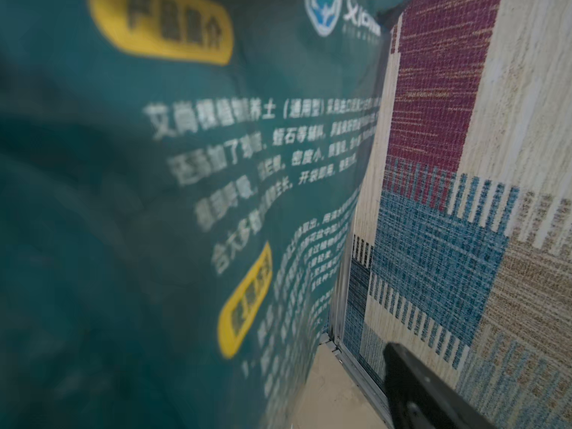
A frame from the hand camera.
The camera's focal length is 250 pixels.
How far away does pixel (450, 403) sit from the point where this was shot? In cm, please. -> 6.9
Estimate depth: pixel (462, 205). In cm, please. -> 39.6
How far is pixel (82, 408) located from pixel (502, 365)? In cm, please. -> 51.4
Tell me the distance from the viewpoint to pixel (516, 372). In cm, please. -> 37.5
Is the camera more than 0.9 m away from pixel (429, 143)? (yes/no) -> no
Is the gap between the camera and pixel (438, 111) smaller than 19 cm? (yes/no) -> no
